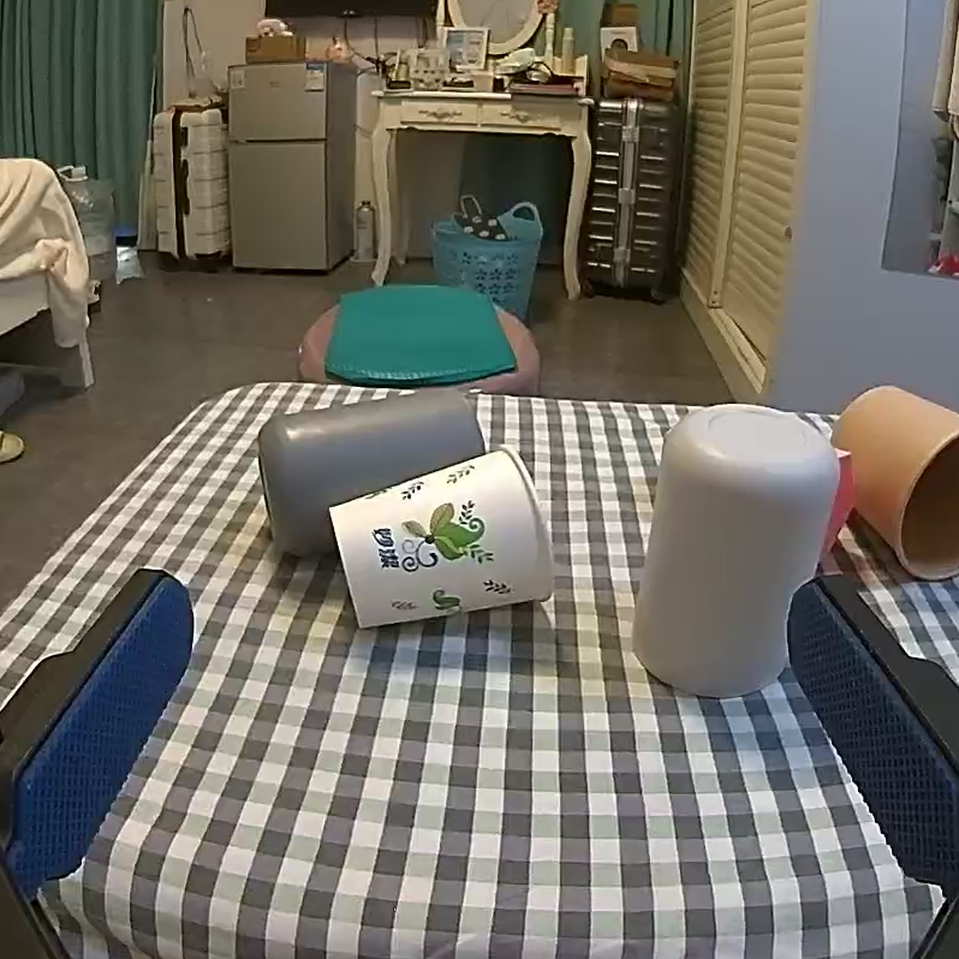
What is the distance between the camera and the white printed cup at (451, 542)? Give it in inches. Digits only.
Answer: 11.1
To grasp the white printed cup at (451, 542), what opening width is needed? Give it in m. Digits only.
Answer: 0.080
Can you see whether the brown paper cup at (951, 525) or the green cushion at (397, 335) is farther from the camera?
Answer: green cushion
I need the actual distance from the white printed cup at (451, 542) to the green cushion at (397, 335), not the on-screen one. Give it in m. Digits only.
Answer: 0.503
